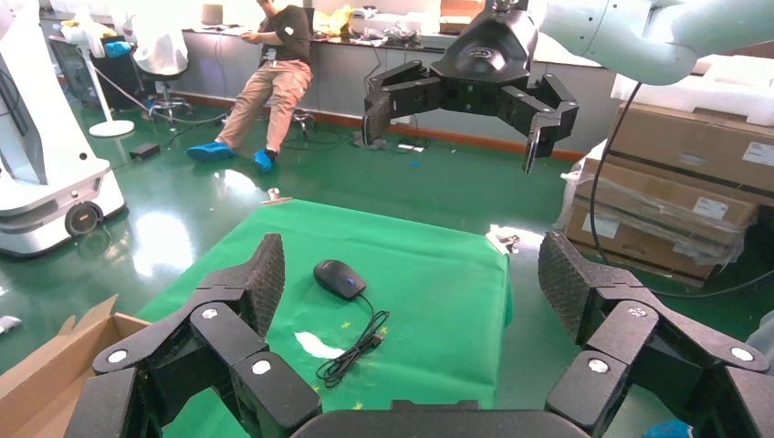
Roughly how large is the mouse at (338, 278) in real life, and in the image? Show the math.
Physical size ≈ 9.6 cm
Edges: (319, 262), (358, 295)
Size in pixels = √((358 - 319)² + (295 - 262)²) = 51 px
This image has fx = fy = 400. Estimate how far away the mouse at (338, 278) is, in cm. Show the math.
Distance = focal length × physical size / size in pixels = 400 × 9.6 / 51 = 75.3 cm
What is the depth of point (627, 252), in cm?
196.8
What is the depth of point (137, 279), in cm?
183.7
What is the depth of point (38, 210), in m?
1.88
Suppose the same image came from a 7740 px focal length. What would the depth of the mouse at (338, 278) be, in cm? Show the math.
Distance = focal length × physical size / size in pixels = 7740 × 9.6 / 51 = 1456.9 cm
